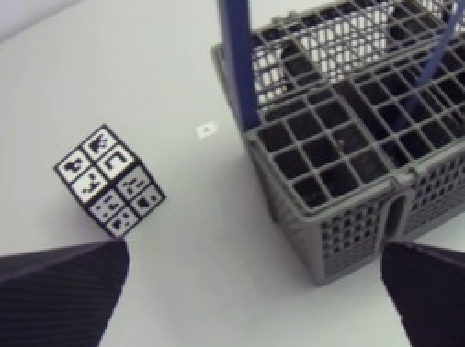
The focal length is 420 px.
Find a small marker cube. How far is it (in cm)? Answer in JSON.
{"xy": [102, 173], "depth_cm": 30.8}
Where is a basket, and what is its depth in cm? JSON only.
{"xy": [372, 158], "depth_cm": 20.8}
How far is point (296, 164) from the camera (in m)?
0.218
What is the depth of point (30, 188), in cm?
39.2
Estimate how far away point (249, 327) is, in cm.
27.8
